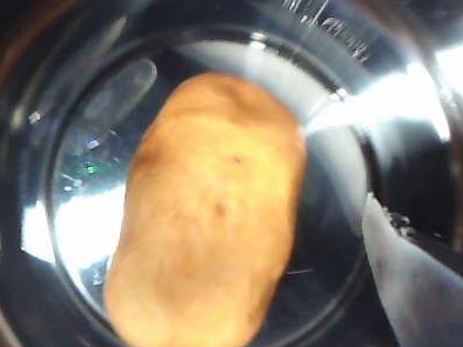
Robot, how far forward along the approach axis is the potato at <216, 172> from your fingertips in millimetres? 23
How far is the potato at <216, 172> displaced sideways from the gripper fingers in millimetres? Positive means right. 9
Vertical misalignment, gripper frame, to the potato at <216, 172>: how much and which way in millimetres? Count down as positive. -3
